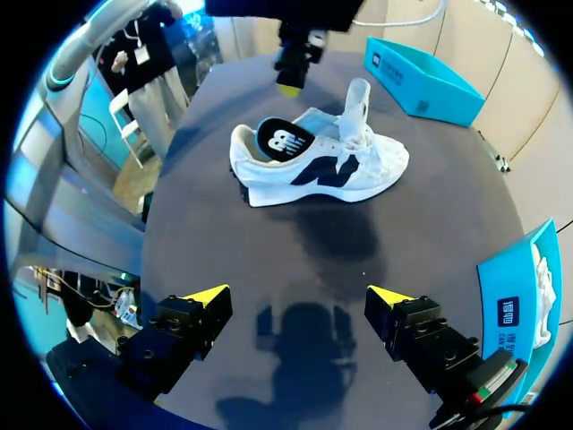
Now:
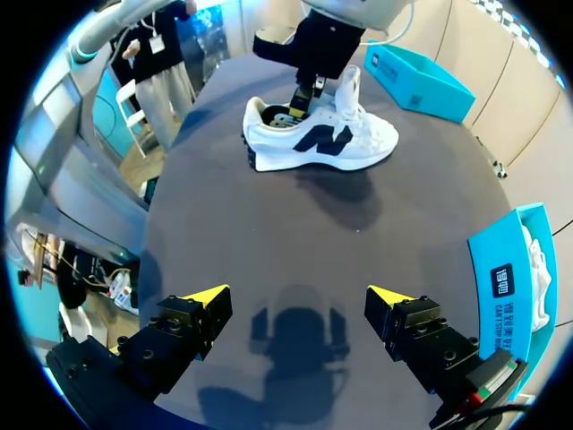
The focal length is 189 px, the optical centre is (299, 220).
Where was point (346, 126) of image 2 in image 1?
[352, 155]
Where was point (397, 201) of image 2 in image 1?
[407, 233]
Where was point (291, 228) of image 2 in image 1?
[293, 274]
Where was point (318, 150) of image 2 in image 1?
[319, 183]
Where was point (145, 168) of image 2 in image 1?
[143, 179]
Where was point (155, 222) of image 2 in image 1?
[151, 262]
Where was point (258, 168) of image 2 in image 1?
[252, 204]
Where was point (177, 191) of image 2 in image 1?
[170, 228]
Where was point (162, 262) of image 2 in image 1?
hidden
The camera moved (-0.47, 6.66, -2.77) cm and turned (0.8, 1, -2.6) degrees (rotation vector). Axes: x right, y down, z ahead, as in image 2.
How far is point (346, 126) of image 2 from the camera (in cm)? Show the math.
Same point in image 1: (352, 155)
Lens distortion: too large to triangulate
Depth ≈ 26.4 cm
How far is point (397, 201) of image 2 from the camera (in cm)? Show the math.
Same point in image 1: (407, 233)
Lens distortion: too large to triangulate
Depth ≈ 30.2 cm
